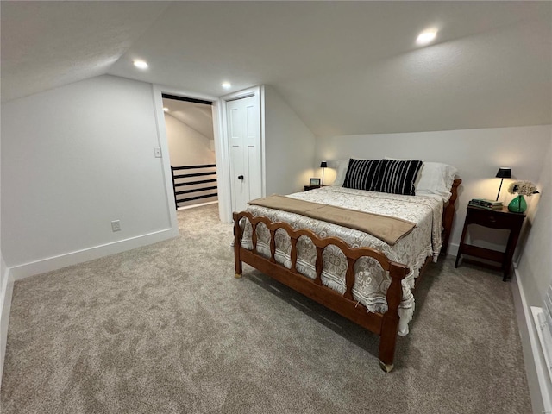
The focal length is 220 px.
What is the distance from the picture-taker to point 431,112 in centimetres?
247

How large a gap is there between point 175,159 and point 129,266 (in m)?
3.62

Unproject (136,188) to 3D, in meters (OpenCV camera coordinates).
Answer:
(-1.74, -0.23, 2.79)

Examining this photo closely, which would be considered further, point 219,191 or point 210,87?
point 219,191

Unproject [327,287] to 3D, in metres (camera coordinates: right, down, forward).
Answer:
(0.35, 0.55, 1.52)

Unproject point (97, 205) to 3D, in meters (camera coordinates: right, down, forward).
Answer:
(-2.02, -0.01, 2.53)

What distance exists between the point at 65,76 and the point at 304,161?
289 cm

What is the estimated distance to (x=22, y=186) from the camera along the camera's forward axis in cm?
209

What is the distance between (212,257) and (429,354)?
211cm

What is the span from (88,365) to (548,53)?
3.65 m

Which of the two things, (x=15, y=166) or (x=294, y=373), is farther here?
(x=15, y=166)

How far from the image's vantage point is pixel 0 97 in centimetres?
171

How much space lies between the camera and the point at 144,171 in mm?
2820

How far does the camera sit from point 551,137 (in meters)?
2.07

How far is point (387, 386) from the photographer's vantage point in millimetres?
1199

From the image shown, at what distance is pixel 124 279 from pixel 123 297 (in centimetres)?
33

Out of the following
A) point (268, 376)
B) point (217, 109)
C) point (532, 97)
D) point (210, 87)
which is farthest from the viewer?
point (217, 109)

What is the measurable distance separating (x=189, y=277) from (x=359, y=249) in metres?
1.69

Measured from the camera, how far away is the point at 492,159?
237 cm

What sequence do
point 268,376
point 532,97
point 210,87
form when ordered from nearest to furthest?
point 268,376
point 532,97
point 210,87

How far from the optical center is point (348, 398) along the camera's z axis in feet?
3.76

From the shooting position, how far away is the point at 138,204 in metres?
2.84

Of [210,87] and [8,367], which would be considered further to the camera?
[210,87]
